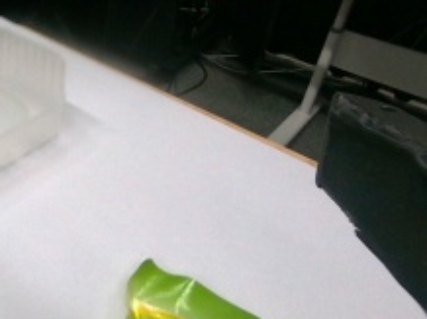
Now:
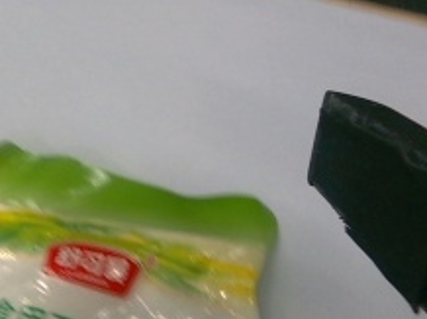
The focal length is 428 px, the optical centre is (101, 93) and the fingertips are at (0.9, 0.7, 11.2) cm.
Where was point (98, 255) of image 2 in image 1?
out of view
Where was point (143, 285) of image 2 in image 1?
out of view
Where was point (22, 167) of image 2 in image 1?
[159, 280]
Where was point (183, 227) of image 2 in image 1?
out of view
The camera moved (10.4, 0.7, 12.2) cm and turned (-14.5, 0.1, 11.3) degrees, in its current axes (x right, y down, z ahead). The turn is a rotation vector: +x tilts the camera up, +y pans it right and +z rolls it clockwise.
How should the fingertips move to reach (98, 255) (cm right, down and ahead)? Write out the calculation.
In image 1: out of view, so can't triangulate
Depth by eye ≈ 18.0 cm
Right of the camera = (x − centre x) × depth / focal length = (98 − 101) × 18.0 / 428 = -0.1 cm
Down from the camera = (y − centre y) × depth / focal length = (255 − 93) × 18.0 / 428 = 6.8 cm
Offset = (right, down, depth) − fingertips = (-0.1, 6.8, 18.0) − (0.9, 0.7, 11.2) = (-1.0, 6.1, 6.8) cm
Between the fingers? no
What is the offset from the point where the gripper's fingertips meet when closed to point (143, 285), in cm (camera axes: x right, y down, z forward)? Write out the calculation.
In image 1: out of view, so can't triangulate
Depth by eye ≈ 17.0 cm
Right of the camera = (x − centre x) × depth / focal length = (143 − 101) × 17.0 / 428 = 1.7 cm
Down from the camera = (y − centre y) × depth / focal length = (285 − 93) × 17.0 / 428 = 7.6 cm
Offset = (right, down, depth) − fingertips = (1.7, 7.6, 17.0) − (0.9, 0.7, 11.2) = (0.8, 6.9, 5.8) cm
Between the fingers? no
